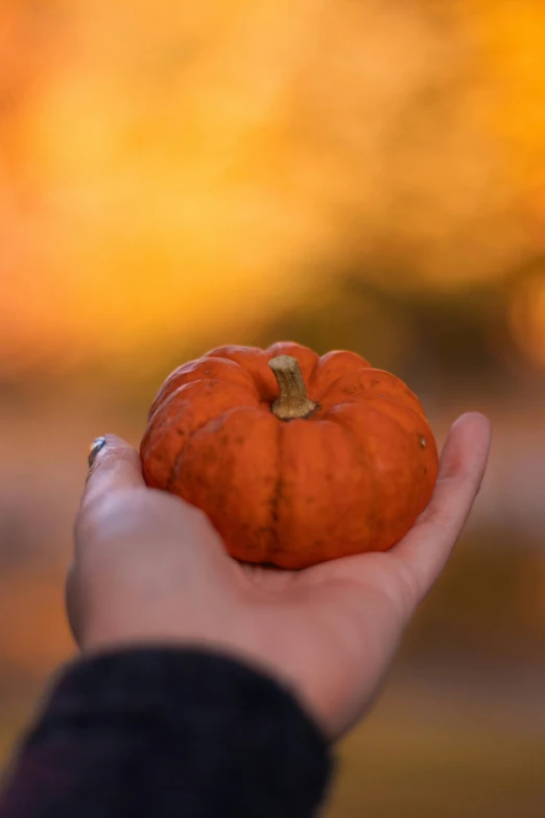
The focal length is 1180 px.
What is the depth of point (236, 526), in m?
0.304
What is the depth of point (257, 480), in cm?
30.2
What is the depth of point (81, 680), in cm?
22.8
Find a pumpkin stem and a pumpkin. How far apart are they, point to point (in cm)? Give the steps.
Pumpkin stem: at (290, 390), depth ≈ 32.3 cm
Pumpkin: at (292, 451), depth ≈ 30.4 cm
Offset across the image ≈ 1.6 cm
Depth offset = 32.3 - 30.4 = 1.9 cm
Straight-line distance = sqrt(offset across the image^2 + depth offset^2) = sqrt(1.6^2 + 1.9^2) = 2.5 cm
